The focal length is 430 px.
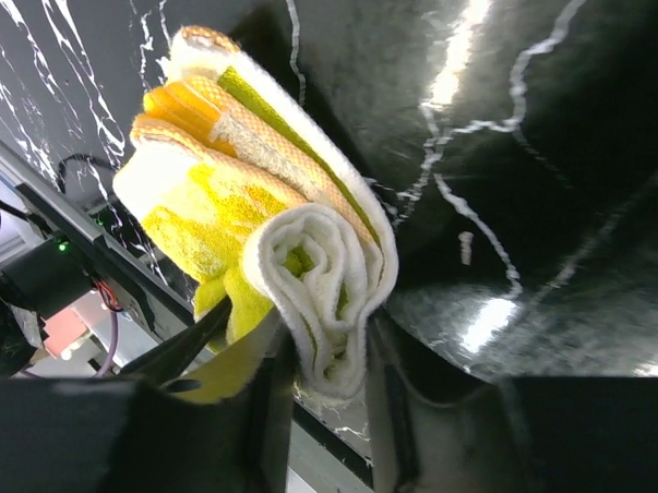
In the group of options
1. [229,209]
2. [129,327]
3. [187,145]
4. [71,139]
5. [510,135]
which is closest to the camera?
[510,135]

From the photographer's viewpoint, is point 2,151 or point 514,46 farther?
point 2,151

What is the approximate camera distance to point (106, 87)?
7.68 inches

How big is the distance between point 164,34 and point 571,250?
0.141m

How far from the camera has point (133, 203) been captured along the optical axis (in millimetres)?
181

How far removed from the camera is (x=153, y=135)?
0.398 ft

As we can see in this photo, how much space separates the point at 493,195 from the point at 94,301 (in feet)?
2.187

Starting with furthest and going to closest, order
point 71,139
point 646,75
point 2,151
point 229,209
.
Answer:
point 2,151 → point 71,139 → point 229,209 → point 646,75

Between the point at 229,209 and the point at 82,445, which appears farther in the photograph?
the point at 229,209

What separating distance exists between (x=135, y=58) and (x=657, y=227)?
0.175m

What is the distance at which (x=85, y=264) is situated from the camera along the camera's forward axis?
0.399 meters

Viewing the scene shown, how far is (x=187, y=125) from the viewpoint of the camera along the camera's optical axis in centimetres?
12.3

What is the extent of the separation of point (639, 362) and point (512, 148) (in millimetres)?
61

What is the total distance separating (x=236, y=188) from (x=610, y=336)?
0.361 ft

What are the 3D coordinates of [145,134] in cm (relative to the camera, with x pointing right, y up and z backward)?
(-5.2, 3.2, -12.1)

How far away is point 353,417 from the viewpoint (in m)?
0.237

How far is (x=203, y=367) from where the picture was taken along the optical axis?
85mm

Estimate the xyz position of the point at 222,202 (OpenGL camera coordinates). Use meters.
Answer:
(-0.036, 0.015, -0.145)

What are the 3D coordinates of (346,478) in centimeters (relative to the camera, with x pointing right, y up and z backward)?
(1.3, -17.0, -31.1)

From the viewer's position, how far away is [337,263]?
0.123 meters

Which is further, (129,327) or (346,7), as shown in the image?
(129,327)

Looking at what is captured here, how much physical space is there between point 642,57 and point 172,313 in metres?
0.346

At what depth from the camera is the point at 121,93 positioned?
188 mm
